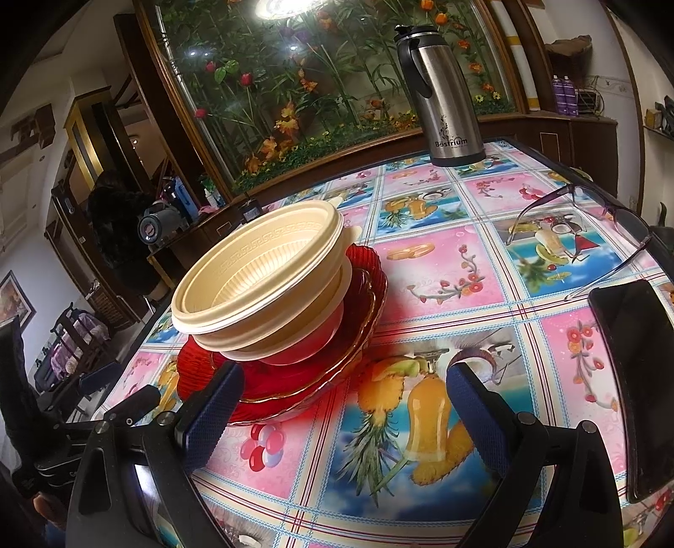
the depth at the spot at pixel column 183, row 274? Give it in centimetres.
203.4
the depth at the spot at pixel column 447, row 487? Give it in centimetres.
10.1
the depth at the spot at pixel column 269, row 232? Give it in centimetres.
24.5
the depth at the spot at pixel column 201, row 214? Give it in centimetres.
151.3
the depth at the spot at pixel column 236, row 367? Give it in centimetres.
9.9
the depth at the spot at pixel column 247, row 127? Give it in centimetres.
124.5
